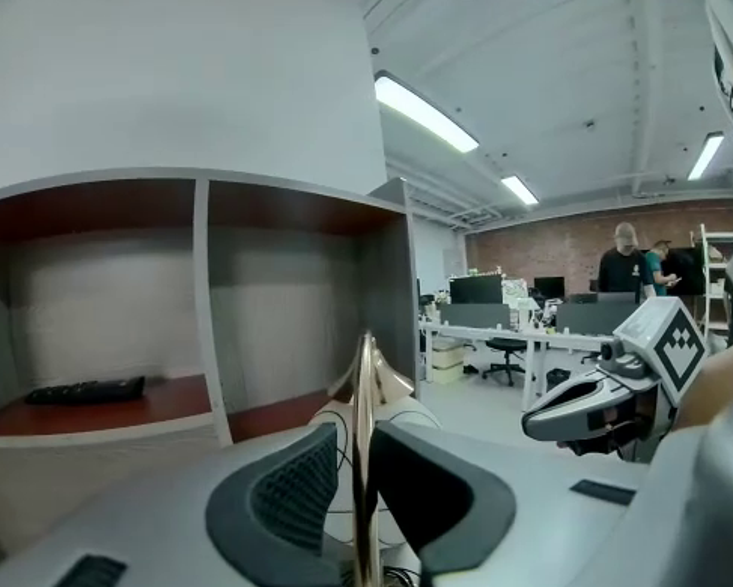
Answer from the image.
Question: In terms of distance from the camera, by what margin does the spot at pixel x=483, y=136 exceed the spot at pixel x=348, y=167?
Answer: 1944 millimeters behind.

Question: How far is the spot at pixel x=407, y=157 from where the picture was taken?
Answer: About 2863 millimeters from the camera.

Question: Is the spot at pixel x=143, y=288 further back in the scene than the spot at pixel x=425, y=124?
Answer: nope

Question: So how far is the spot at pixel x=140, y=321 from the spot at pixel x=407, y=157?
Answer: Roughly 3360 millimeters in a straight line.

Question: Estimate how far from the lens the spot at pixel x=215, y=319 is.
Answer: Around 270 millimeters.

